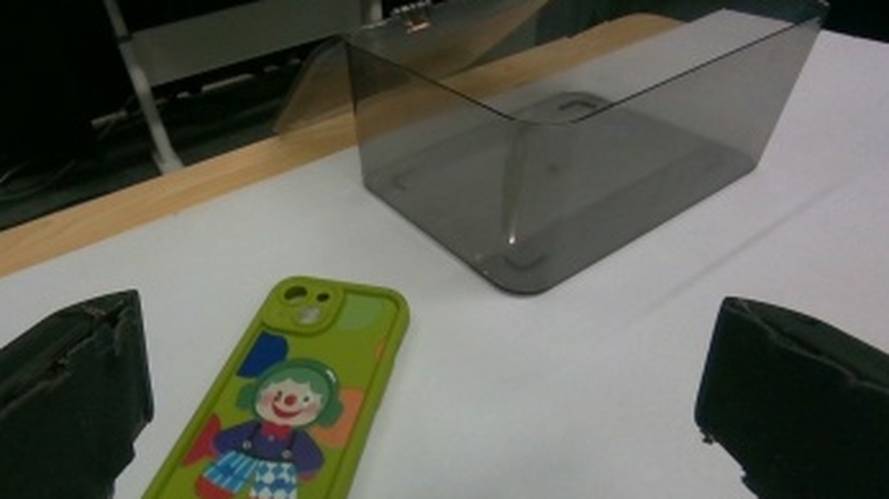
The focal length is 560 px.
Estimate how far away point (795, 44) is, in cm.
29.4
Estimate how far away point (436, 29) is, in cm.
36.6
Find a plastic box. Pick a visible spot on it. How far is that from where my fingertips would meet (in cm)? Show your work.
Where the fingertips would meet: pixel (421, 326), depth: about 11.2 cm
Plastic box: pixel (482, 70), depth: about 43.0 cm
Ahead = object depth - fingertip depth = 43.0 - 11.2 = 31.8 cm
Right of the fingertips: about 7.8 cm
Down from the fingertips: about -18.0 cm
Straight-line distance = sqrt(ahead^2 + right^2 + down^2) = sqrt(31.8^2 + 7.8^2 + (-18.0)^2) = 37.4 cm
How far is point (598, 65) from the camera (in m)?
0.44
